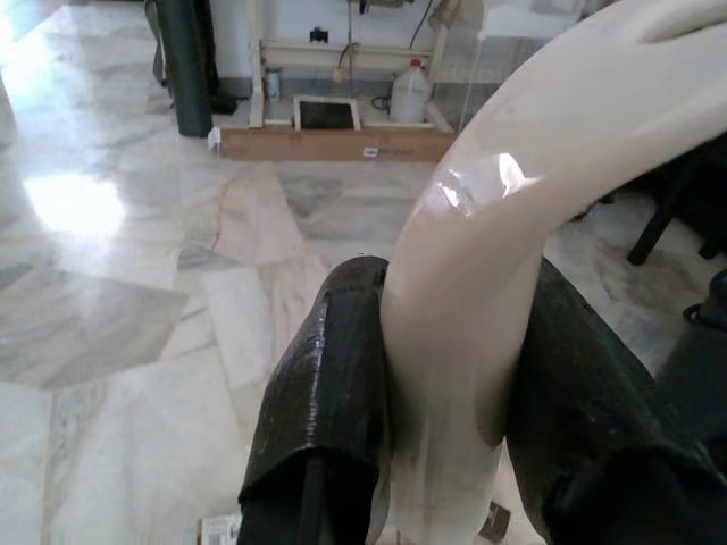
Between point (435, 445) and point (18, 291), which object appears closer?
point (435, 445)

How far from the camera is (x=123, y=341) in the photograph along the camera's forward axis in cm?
97.1

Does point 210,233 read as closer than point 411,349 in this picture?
No

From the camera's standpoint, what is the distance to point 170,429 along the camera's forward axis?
0.837 m

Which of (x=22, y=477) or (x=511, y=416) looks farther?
(x=22, y=477)

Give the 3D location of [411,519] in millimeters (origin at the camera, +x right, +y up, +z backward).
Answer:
(9, -50, -90)

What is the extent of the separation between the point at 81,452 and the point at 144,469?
0.119 meters

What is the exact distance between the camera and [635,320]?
116.4 cm

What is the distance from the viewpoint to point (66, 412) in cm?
84.6

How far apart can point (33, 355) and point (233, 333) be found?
0.392 meters

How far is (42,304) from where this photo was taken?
1029 mm

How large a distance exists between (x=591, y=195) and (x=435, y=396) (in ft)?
0.125

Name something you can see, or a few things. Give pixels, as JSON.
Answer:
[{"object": "dustpan handle", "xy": [501, 251]}]

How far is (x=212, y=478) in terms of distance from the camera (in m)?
0.779

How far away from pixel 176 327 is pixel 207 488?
373mm

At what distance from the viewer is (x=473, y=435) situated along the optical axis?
7.1 centimetres

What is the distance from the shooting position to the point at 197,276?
1.138 meters

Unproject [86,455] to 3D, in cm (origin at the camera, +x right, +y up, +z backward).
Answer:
(-47.9, -33.0, -79.3)
